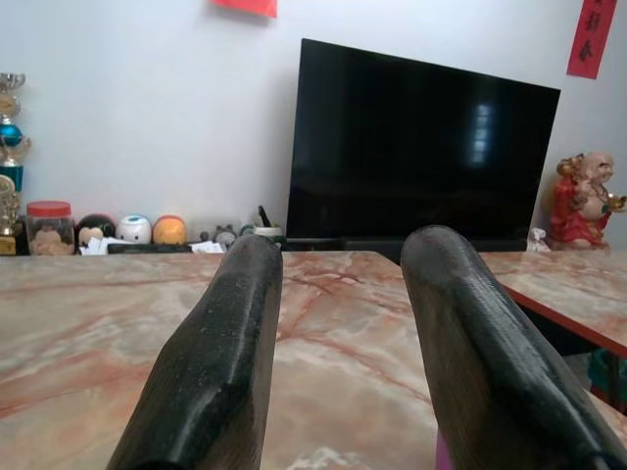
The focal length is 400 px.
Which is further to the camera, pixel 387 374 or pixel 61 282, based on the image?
pixel 61 282

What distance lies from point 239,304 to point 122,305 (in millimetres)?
534

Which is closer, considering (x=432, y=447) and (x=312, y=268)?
(x=432, y=447)

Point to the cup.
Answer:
(443, 456)

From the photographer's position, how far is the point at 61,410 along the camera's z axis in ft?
1.096

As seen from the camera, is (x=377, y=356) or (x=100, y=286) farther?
(x=100, y=286)

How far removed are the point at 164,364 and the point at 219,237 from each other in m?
1.273

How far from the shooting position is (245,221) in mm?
1383

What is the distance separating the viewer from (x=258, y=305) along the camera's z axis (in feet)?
0.229

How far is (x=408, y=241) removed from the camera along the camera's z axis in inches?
4.32

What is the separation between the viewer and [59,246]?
1043mm

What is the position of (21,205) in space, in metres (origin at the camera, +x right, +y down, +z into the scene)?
(-0.872, -0.078, 1.136)

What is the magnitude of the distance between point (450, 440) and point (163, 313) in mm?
501

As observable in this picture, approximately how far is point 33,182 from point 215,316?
136.0 cm

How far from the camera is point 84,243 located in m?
1.116

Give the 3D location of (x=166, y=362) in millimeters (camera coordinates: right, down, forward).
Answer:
(-24, 20, 60)

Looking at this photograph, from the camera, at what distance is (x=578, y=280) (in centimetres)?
87.6

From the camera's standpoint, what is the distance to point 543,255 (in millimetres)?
1061
